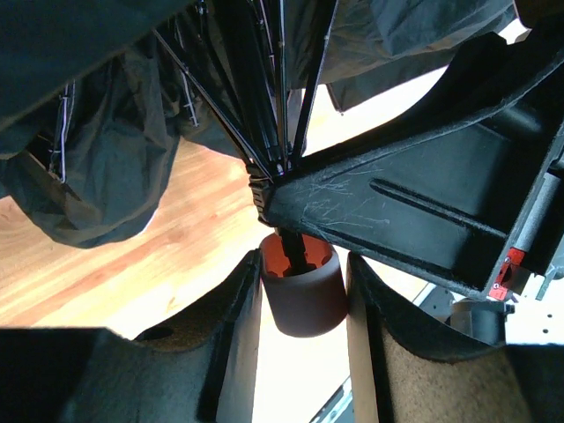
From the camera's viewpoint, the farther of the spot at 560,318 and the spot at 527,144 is the spot at 560,318.
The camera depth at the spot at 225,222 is 463 millimetres.
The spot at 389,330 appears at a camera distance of 75 millimetres.
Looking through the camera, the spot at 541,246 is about 123 millimetres away.
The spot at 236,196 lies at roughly 482 millimetres from the camera.
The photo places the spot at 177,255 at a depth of 426 millimetres.
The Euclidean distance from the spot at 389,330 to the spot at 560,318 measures 437 millimetres.
